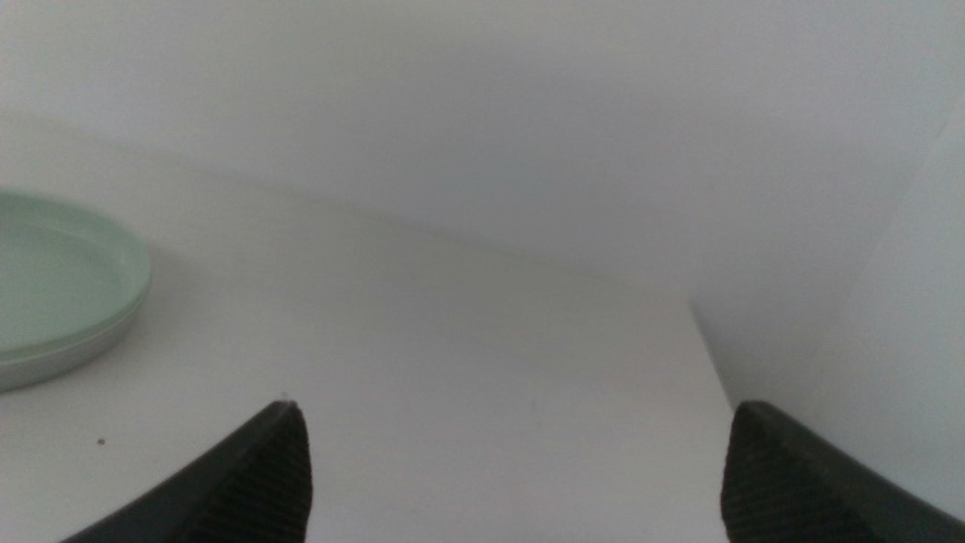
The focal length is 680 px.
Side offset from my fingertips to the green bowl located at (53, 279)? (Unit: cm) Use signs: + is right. -26.4
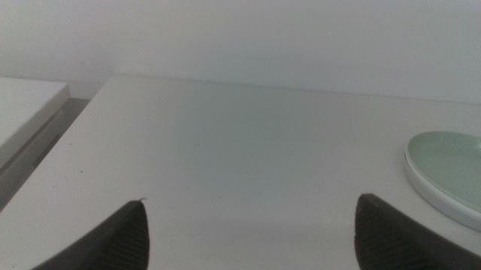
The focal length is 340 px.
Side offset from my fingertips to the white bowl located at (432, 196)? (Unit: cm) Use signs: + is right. 21.0
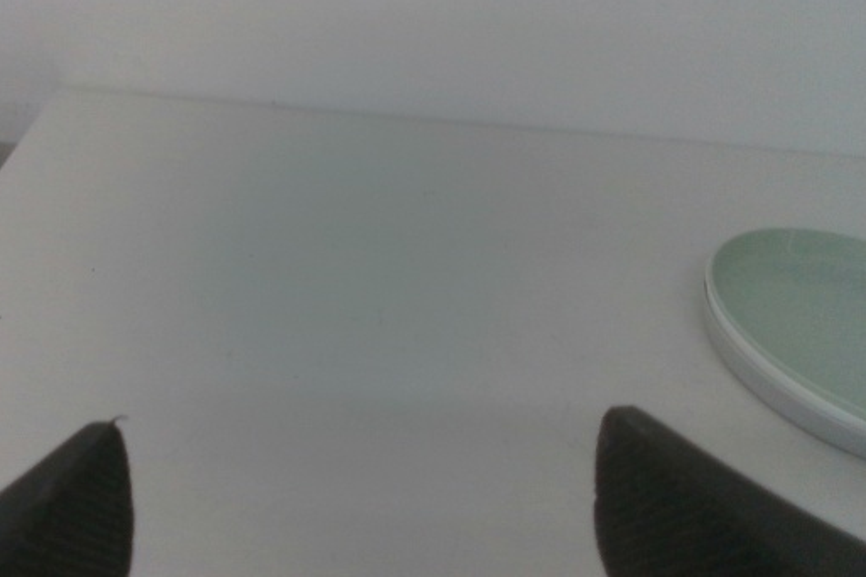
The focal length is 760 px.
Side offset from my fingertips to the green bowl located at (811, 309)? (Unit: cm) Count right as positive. 27.6
